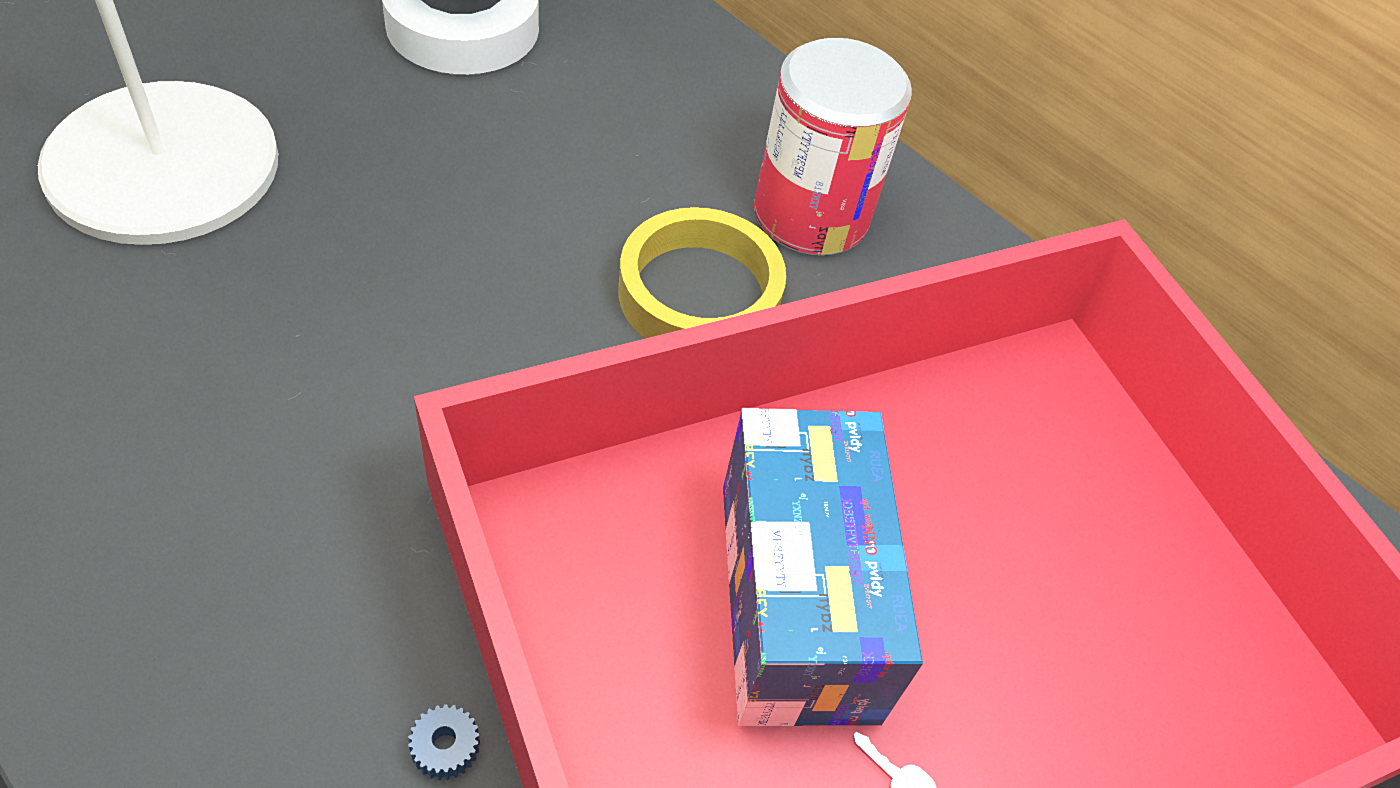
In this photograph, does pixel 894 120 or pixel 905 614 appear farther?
pixel 894 120

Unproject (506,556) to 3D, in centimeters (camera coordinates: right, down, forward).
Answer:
(-9.4, 7.9, 55.2)

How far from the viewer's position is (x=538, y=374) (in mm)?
529

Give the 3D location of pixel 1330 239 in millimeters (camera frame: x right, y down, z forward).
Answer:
(492, -121, 886)

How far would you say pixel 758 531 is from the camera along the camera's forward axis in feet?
1.613

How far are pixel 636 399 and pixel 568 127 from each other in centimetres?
25.3

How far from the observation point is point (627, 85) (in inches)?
30.44

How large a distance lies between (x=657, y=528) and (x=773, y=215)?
0.219 meters

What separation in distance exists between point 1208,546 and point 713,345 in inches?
11.23

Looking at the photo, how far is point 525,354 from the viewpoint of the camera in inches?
24.77

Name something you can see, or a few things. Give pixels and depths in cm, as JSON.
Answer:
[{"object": "can", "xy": [830, 144], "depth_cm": 62.3}]

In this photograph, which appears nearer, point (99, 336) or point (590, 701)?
point (590, 701)

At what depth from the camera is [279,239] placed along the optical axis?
2.162 feet

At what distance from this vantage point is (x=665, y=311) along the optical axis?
0.627 metres

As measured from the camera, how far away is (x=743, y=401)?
24.10 inches

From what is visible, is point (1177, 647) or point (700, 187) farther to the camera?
point (700, 187)

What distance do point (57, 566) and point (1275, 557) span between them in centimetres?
59.5

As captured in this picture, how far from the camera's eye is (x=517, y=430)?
0.550 m
